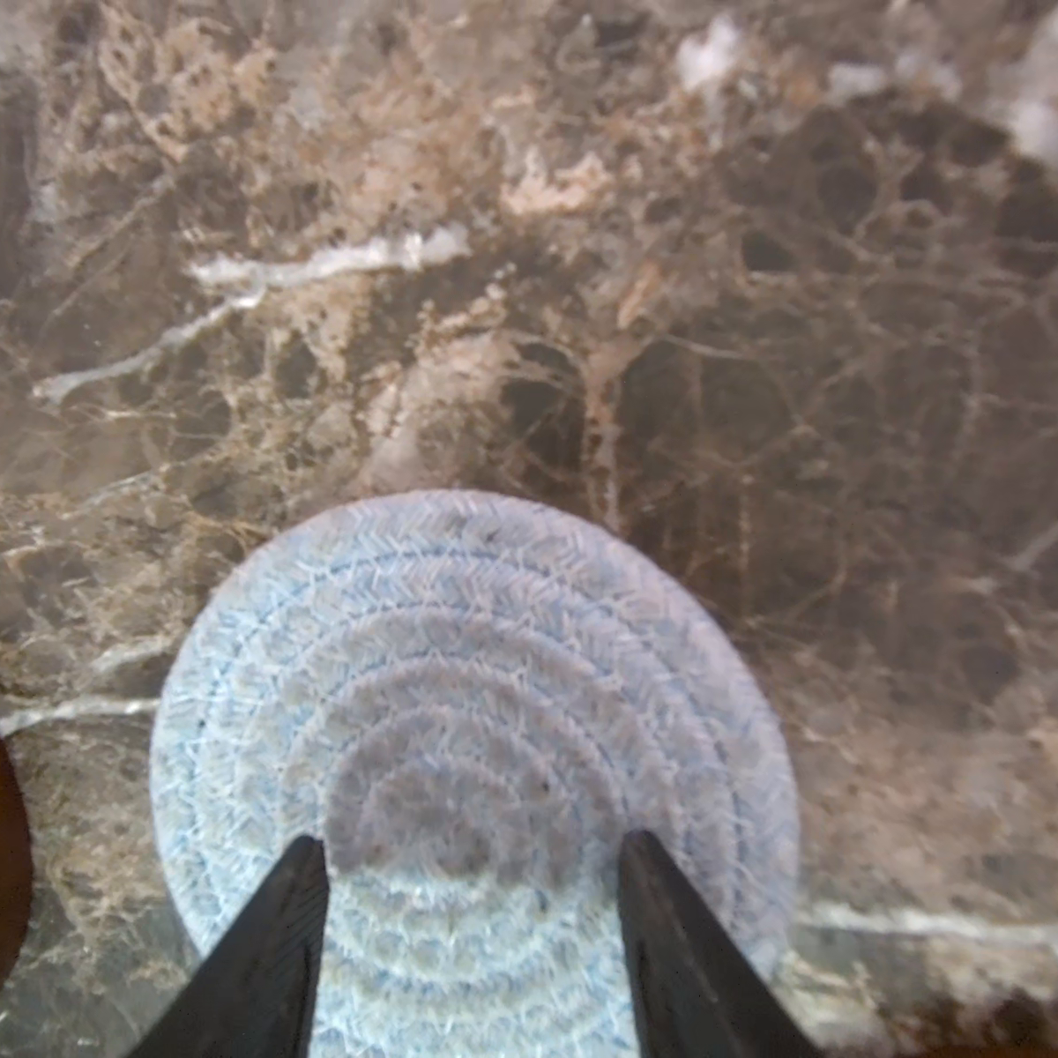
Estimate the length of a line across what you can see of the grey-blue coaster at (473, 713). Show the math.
Physical size ≈ 10.9 cm
Edge pixels: (151, 774), (793, 774)
Size in the image = 793 - 151 = 642 px
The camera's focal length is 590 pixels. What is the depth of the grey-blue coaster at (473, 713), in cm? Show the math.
Depth = focal length * physical size / size in the image = 590 * 10.9 / 642 = 10.0 cm
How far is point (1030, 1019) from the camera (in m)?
0.09
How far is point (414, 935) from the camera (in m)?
0.10
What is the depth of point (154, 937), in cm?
12.0
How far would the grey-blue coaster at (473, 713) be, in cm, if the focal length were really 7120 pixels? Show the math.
Depth = focal length * physical size / size in the image = 7120 * 10.9 / 642 = 120.9 cm
